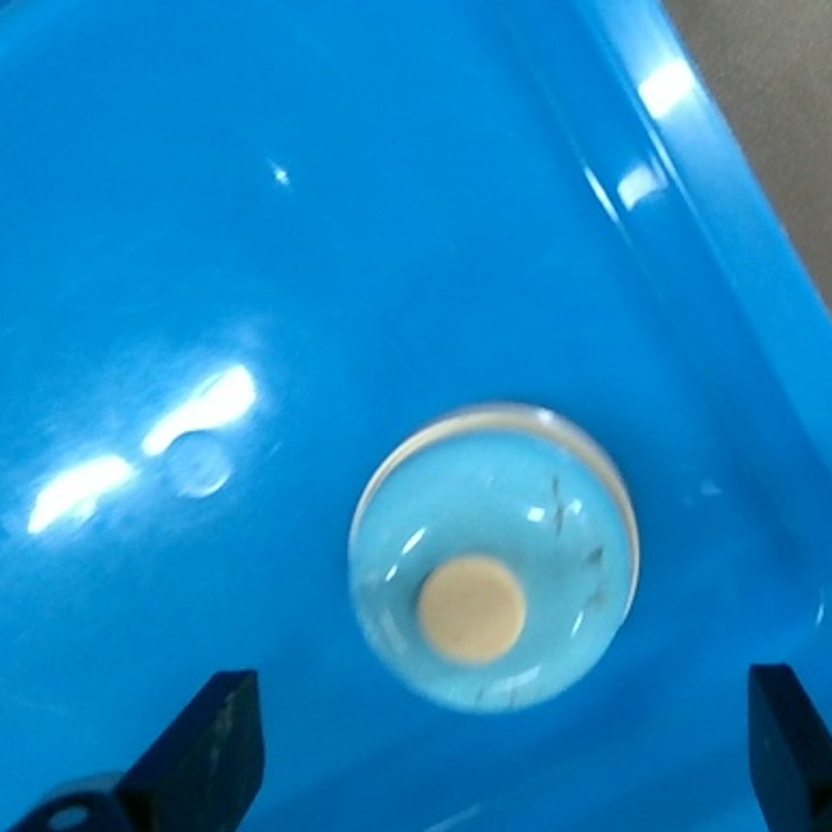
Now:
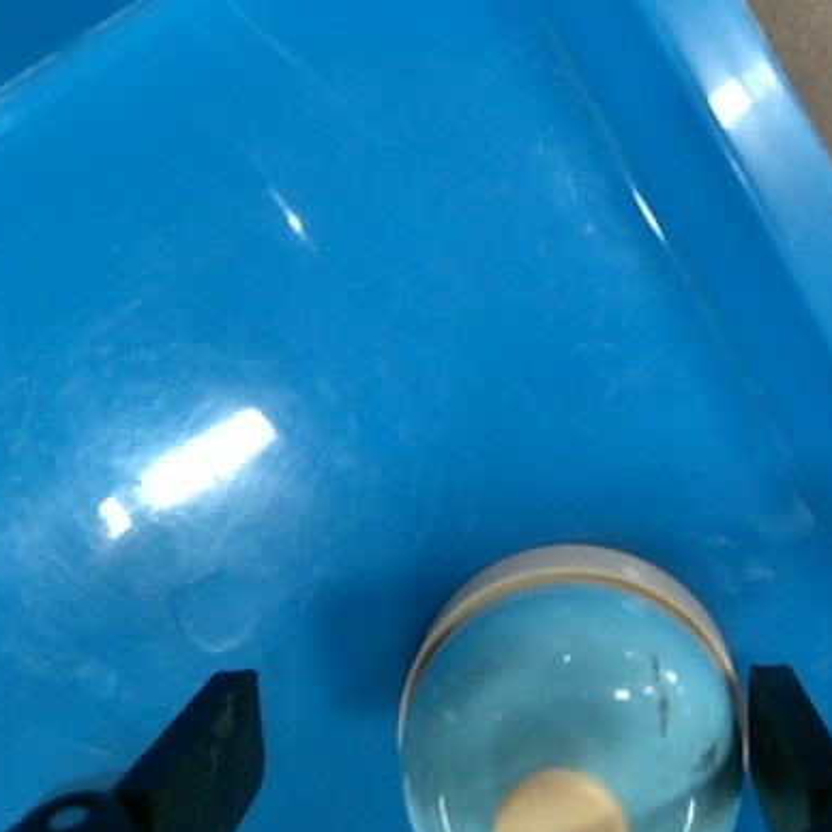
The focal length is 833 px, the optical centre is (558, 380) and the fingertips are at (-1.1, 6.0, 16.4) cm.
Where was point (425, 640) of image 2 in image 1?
[378, 469]
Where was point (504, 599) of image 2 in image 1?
[440, 439]
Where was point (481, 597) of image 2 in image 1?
[422, 437]
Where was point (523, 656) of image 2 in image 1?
[450, 477]
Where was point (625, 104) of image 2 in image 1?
[569, 80]
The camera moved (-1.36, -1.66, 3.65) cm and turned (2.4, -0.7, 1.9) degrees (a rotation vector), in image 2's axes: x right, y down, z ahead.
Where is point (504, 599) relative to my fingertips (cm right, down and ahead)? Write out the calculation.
In image 1: (440, 439)
Lens distortion: small
With the camera's turn undone = (440, 439) rotated by (-2.4, 0.7, -1.9) degrees = (453, 478)
Parallax in y = 478 - 599 = -121 px
Pixels from centre = 478 - 380 = 98 px
Depth = (focal length * move down - pixels from centre * move ahead) / parallax = (833 * (-1.66) - 98 * 3.65) / (-121) = (-1382.78 - 357.7) / (-121) = -1740.48 / (-121) = 14.4 cm
Right of the camera = (x - centre x) * depth / focal length = (504 - 558) * 14.4 / 833 = -0.9 cm
Down from the camera = (y - centre y) * depth / focal length = (599 - 380) * 14.4 / 833 = 3.8 cm
Offset = (right, down, depth) - fingertips = (-0.9, 3.8, 14.4) - (-1.1, 6.0, 16.4) = (0.2, -2.2, -2.0) cm
Between the fingers? no
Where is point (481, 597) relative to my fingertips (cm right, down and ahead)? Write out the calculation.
In image 1: (422, 437)
Lens distortion: small
With the camera's turn undone = (422, 437) rotated by (-2.4, 0.7, -1.9) degrees = (434, 476)
Parallax in y = 476 - 597 = -121 px
Pixels from centre = 476 - 380 = 96 px
Depth = (focal length * move down - pixels from centre * move ahead) / parallax = (833 * (-1.66) - 96 * 3.65) / (-121) = (-1382.78 - 350.4) / (-121) = -1733.18 / (-121) = 14.3 cm
Right of the camera = (x - centre x) * depth / focal length = (481 - 558) * 14.3 / 833 = -1.3 cm
Down from the camera = (y - centre y) * depth / focal length = (597 - 380) * 14.3 / 833 = 3.7 cm
Offset = (right, down, depth) - fingertips = (-1.3, 3.7, 14.3) - (-1.1, 6.0, 16.4) = (-0.2, -2.3, -2.1) cm
Between the fingers? no
